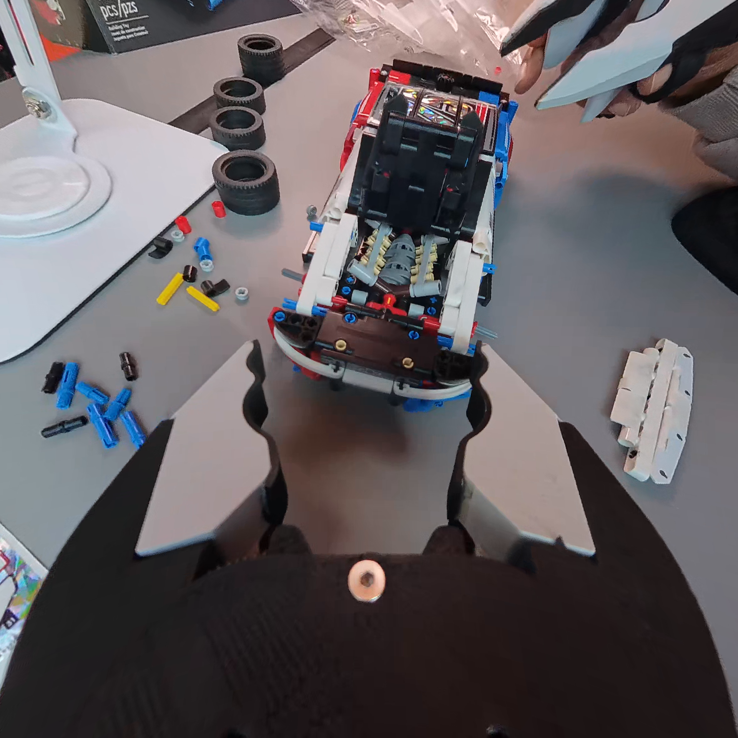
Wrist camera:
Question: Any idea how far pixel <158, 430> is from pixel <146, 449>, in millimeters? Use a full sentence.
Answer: The segment joining pixel <158, 430> and pixel <146, 449> has a length of 7 millimeters.

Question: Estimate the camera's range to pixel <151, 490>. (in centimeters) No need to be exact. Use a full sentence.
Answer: From the lens, pixel <151, 490> is about 7 centimeters away.

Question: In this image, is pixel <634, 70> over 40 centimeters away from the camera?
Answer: no

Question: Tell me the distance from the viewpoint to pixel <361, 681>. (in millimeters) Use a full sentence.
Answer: Seen from the camera, pixel <361, 681> lies at a depth of 40 millimeters.

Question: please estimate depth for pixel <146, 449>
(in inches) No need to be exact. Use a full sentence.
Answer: Along the camera's viewing axis, pixel <146, 449> is 3 inches out.

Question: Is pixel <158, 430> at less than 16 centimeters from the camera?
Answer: yes

